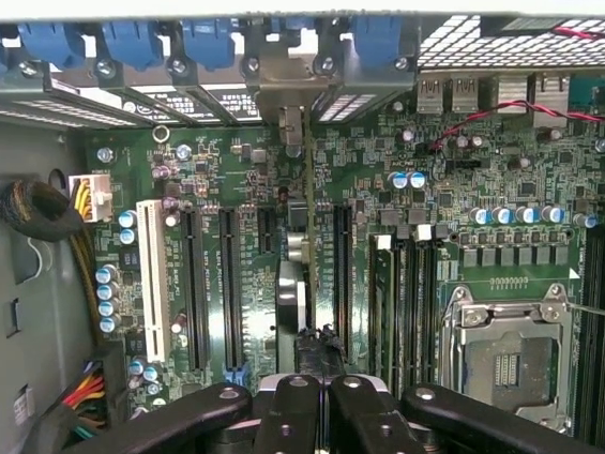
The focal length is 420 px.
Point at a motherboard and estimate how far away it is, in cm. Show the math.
Position in the image: (439, 259)
Opposite edges: (95, 241), (586, 267)
Size in the image = sqrt((586 - 95)**2 + (267 - 241)**2) = 492 px
True size ~ 27.5 cm
Distance from the camera = focal length * true size / size in the image = 420 * 27.5 / 492 = 23.5 cm
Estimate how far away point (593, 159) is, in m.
0.232
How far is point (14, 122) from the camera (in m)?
0.172
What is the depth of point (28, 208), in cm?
16.4
